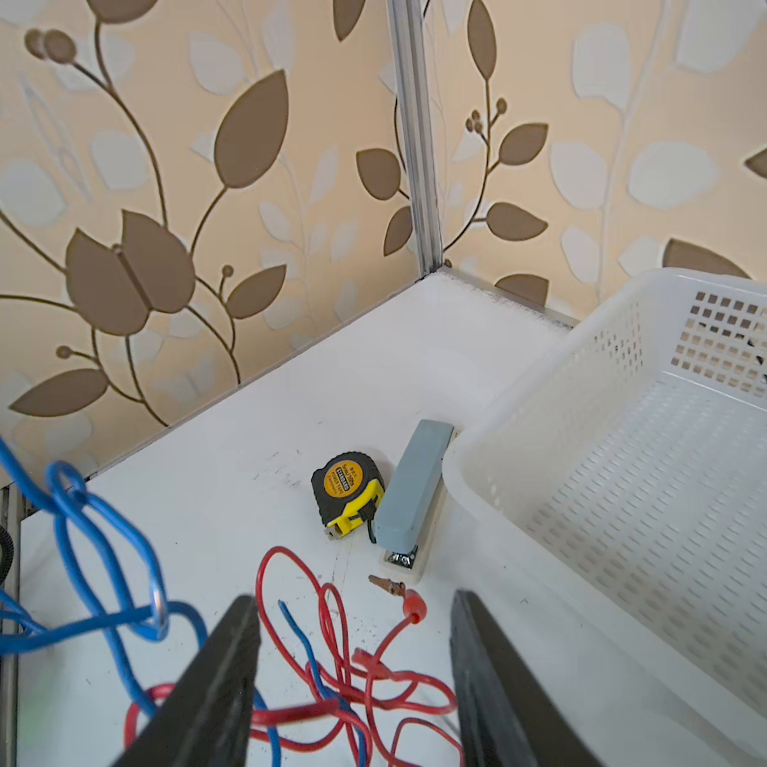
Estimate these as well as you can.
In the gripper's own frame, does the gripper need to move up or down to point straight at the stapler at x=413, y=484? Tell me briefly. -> You'd move down.
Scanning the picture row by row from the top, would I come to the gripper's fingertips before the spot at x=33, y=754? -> Yes.
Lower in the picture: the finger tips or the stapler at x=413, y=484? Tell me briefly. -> In the picture, the finger tips appear lower than the stapler at x=413, y=484.
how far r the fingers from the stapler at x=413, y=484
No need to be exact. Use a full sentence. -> The distance from the fingertips to the stapler at x=413, y=484 is 0.29 metres.
